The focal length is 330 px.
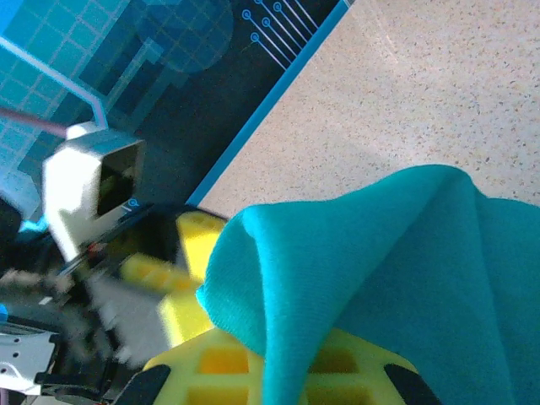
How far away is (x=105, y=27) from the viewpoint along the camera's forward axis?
55.7 centimetres

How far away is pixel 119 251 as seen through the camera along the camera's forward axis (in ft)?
0.67

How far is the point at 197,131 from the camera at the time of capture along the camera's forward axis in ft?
2.29

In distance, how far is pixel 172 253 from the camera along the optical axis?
0.25 meters

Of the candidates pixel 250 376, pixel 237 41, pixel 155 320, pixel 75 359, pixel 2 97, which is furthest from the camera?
pixel 237 41

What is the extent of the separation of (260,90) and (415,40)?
0.34 metres

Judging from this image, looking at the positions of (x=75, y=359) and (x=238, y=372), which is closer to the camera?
(x=238, y=372)

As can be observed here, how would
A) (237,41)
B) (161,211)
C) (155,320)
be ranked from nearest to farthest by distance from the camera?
1. (155,320)
2. (161,211)
3. (237,41)

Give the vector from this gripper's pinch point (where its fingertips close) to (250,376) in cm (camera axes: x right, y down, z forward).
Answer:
(-0.5, -0.3, -3.3)

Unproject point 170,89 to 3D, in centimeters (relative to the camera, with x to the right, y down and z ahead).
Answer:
(-19.5, -22.7, 64.0)

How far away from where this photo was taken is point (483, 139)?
0.32 m

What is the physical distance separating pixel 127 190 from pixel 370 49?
1.523ft

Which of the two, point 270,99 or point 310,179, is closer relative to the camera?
point 310,179

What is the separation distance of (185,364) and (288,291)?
0.03 m

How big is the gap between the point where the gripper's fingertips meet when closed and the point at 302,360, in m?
0.03

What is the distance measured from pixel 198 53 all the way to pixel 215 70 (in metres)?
0.04

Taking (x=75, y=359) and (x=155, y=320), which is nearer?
(x=155, y=320)

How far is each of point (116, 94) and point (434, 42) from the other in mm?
531

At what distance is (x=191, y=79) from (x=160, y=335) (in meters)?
0.58

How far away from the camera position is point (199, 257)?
0.24 metres

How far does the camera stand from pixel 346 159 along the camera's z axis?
440 millimetres

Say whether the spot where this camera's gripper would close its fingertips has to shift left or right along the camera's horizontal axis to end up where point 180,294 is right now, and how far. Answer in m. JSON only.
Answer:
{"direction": "left", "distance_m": 0.048}

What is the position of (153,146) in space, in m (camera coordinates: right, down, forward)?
(-0.240, -0.122, 0.674)

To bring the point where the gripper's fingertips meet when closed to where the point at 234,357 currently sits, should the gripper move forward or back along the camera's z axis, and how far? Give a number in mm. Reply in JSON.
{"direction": "back", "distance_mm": 21}

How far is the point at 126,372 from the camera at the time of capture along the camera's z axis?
45.4 centimetres

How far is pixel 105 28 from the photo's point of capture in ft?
1.83

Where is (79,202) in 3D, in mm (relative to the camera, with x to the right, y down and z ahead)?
(-108, -2, 186)
